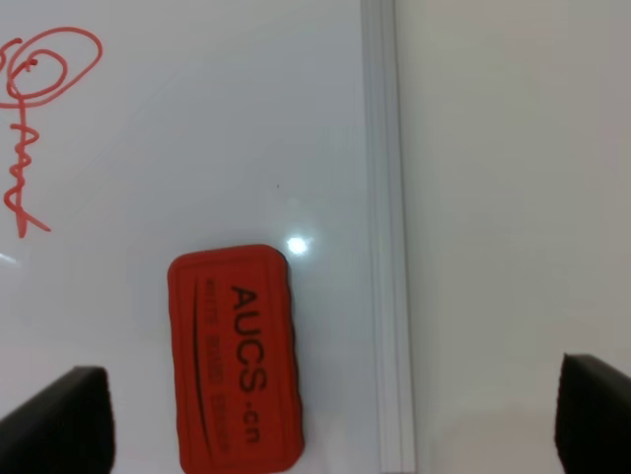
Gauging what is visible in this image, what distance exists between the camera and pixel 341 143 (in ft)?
1.037

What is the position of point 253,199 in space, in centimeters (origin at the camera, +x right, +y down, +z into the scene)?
(-3.4, -2.0, 31.5)

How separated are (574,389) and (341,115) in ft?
0.743

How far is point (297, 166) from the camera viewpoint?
1.036ft

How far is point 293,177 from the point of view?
1.034ft

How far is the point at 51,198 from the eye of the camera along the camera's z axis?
1.050ft

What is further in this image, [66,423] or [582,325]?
[582,325]

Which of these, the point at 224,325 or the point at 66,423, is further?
the point at 224,325

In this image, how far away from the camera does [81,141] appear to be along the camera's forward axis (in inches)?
12.70

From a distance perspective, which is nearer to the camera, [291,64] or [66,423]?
[66,423]

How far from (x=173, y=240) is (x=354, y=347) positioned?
0.358ft

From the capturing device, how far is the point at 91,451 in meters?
0.107

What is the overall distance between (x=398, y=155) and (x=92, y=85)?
0.169m

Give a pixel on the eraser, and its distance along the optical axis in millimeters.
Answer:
[235, 360], 280 millimeters

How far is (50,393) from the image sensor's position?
0.102 meters

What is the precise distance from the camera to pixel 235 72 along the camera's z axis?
0.323 metres

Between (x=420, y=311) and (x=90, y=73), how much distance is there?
0.216 m

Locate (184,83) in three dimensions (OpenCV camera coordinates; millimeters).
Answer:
(-71, -83, 324)
